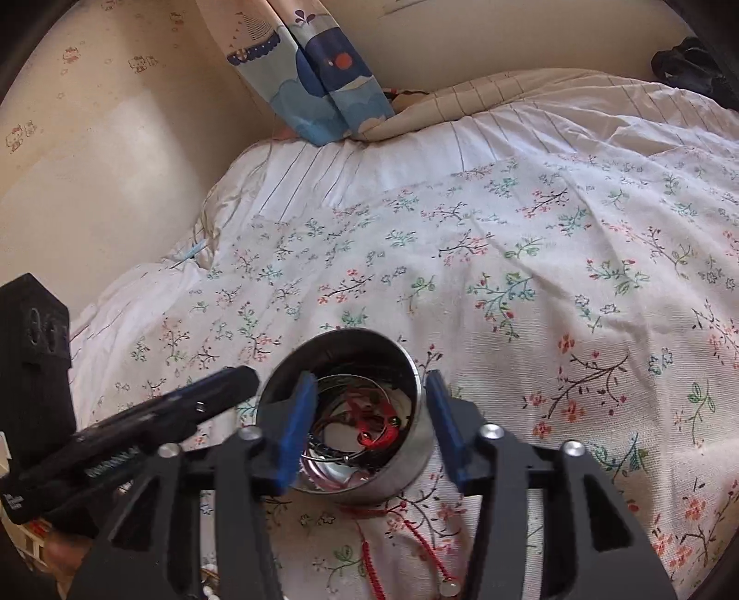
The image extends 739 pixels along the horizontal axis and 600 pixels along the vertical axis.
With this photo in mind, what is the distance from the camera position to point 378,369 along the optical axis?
0.180 m

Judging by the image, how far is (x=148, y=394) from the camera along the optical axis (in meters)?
0.285

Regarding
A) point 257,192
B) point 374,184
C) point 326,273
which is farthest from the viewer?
point 257,192

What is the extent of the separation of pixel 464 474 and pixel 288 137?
0.896 m

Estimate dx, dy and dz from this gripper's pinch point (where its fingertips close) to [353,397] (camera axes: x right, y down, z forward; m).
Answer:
(-0.013, 0.022, 0.055)

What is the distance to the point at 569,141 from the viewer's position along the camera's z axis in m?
0.304

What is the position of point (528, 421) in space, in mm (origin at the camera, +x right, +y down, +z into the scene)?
(81, 58, 122)

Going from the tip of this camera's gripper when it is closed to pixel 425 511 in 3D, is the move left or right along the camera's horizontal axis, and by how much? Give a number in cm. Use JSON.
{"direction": "right", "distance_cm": 2.7}

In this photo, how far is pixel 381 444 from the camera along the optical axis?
0.145m

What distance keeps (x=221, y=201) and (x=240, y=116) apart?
55.7 cm

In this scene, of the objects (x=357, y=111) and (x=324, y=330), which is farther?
(x=357, y=111)

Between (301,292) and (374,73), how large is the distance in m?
0.851

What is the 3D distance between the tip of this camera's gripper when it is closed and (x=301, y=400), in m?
0.040

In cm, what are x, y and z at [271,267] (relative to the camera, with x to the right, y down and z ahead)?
(-14.6, -6.2, 39.6)

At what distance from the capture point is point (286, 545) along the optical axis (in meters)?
0.124

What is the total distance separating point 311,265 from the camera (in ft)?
1.198

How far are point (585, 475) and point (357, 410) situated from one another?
0.477ft

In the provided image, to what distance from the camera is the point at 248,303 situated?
0.349 meters

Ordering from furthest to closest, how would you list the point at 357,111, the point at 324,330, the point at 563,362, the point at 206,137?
the point at 206,137, the point at 357,111, the point at 324,330, the point at 563,362

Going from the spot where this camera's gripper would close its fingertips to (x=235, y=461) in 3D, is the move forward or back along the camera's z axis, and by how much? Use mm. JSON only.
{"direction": "back", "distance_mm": 67}

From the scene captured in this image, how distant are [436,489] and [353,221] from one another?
36.2 centimetres

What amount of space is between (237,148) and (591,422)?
1164 millimetres

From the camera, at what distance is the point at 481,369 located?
0.154 m

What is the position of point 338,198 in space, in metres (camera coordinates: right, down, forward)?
(-0.064, -0.216, 0.520)

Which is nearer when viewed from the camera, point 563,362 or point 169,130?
point 563,362

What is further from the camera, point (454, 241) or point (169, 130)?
point (169, 130)

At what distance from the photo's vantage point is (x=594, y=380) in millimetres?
100
